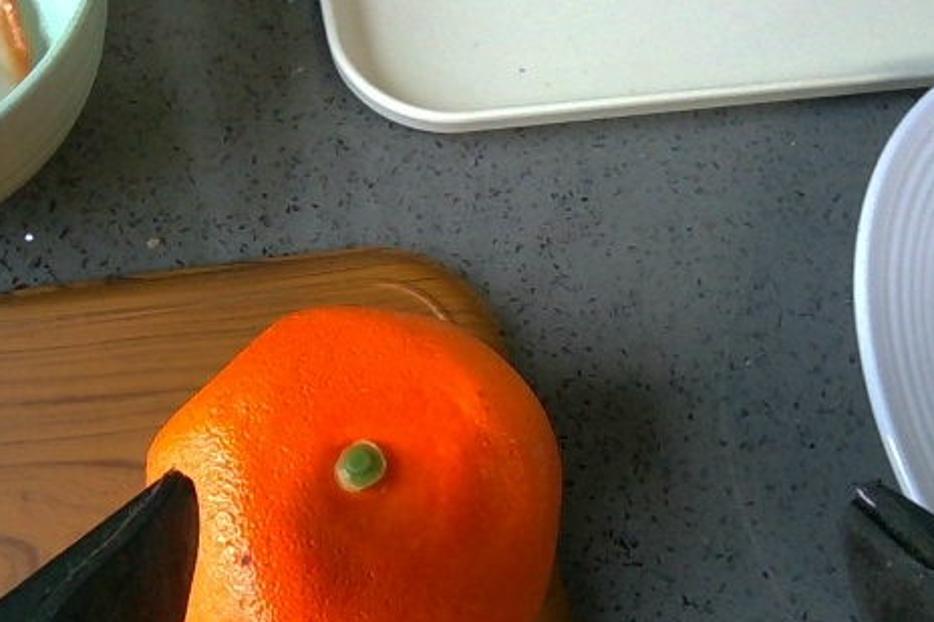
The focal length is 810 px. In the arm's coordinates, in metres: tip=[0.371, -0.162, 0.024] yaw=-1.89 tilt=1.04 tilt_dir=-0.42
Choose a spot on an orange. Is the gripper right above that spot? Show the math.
Orange: pixel (369, 453)
Where the gripper would land: (471, 548)
Offset right in the picture ~ -0.017 m
Offset up in the picture ~ 0.012 m
Picture right, in the arm's axes = (cos(yaw), sin(yaw)) = (cos(-1.89), sin(-1.89)) = (-0.314, -0.949)
Picture up, in the arm's axes = (-sin(yaw), cos(yaw)) = (0.949, -0.314)
Move = offset right * picture right + offset up * picture up = -0.017 * (-0.314, -0.949) + 0.012 * (0.949, -0.314) = (0.017, 0.012) m
New position = tip + move = (0.371, -0.162) + (0.017, 0.012) = (0.388, -0.150) m
Length of the move = sqrt(0.017**2 + 0.012**2) = 0.021 m
Lined up (within 0.02 m)? 0.021 >= 0.02, so no
